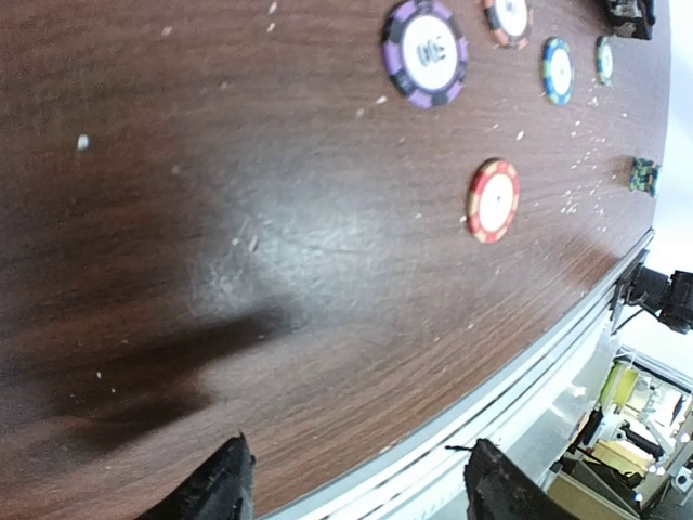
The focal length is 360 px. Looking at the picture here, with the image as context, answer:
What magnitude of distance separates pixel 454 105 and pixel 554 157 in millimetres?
103

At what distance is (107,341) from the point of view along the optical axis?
3.19 inches

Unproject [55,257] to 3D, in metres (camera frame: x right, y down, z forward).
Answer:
(-0.072, -0.003, 0.067)

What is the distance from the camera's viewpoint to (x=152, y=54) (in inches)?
2.57

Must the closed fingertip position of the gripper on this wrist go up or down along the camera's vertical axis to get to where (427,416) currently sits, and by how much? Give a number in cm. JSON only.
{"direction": "down", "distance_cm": 3.1}

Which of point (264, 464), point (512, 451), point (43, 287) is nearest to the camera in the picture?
point (43, 287)

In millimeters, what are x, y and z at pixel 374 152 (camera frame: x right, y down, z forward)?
(6, -38, 113)

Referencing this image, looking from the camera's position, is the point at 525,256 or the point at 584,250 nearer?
the point at 525,256

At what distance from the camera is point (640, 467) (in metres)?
2.09

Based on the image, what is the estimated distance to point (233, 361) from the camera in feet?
0.35

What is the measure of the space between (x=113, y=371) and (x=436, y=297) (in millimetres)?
130

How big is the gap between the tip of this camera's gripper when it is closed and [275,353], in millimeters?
45

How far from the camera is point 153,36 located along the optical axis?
64mm

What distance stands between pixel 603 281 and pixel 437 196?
348 millimetres

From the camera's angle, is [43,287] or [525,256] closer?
[43,287]

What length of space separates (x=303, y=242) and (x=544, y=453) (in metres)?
0.62

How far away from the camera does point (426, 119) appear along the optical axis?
12.1 cm

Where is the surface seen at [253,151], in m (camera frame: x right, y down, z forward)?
(-0.027, -0.031, 0.090)

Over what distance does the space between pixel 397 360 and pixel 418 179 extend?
79mm

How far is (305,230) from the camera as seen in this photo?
4.26 inches

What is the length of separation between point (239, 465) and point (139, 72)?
0.10 m

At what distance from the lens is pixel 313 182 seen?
104mm

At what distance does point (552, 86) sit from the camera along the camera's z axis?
16.2cm

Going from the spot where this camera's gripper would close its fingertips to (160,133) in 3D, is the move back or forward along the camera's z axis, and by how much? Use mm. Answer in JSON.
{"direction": "back", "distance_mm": 19}

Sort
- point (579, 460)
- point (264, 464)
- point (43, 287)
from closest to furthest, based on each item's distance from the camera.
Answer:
point (43, 287)
point (264, 464)
point (579, 460)

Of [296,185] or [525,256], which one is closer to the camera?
[296,185]

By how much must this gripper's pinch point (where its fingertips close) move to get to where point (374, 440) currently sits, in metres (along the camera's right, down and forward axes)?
(0.008, 0.033, 0.078)
